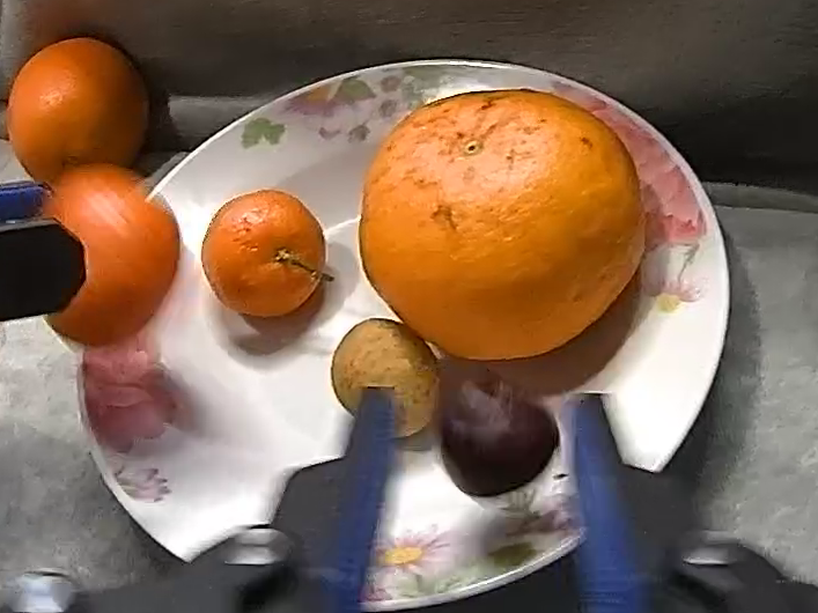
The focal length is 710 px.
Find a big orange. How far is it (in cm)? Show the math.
Pixel: (503, 204)
Edge pixels: (359, 234), (642, 216)
Size in the image = √((642 - 359)² + (234 - 216)²) = 284 px
True size ≈ 6.7 cm
Depth = focal length · true size / size in the image = 710 · 6.7 / 284 = 16.8 cm
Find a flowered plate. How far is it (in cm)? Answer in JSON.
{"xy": [208, 407], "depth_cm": 18.3}
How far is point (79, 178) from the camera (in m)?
0.170
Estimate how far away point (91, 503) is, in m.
0.178
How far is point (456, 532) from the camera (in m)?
0.143
